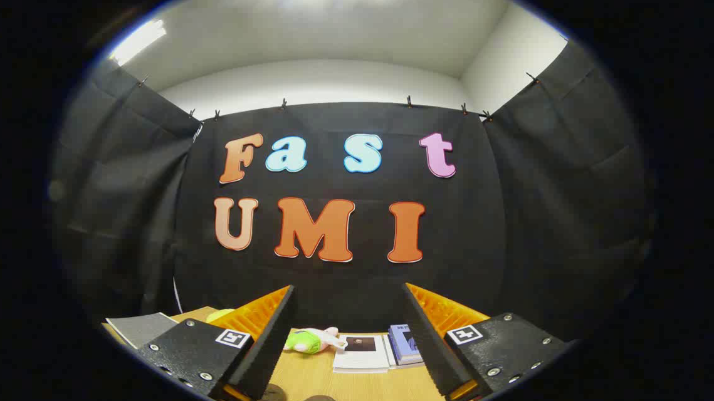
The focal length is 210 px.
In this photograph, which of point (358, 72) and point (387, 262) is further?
point (358, 72)

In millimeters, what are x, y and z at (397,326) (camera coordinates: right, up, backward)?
(147, -507, -583)

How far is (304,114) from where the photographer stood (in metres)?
1.15

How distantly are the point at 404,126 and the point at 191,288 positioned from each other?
1.67 metres

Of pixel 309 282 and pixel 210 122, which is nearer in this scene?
pixel 309 282

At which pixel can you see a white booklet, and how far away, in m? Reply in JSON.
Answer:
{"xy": [360, 351], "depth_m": 0.490}

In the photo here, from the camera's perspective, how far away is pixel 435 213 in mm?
893

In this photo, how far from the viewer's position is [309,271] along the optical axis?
0.84 meters

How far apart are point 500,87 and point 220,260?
273.0cm

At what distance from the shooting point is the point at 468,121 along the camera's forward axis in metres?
1.05

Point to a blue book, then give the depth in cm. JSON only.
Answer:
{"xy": [405, 344], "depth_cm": 44.6}

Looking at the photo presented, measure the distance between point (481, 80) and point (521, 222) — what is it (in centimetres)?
193.8

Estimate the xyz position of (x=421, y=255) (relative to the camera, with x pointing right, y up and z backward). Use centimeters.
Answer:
(28.4, -27.4, -84.0)

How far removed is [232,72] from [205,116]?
3.007 ft

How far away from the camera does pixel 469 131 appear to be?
1.02m

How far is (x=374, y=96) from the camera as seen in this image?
1706 millimetres

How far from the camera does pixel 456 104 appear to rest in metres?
1.79

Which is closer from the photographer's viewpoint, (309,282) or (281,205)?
(309,282)

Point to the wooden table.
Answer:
(374, 388)

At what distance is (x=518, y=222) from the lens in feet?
2.57
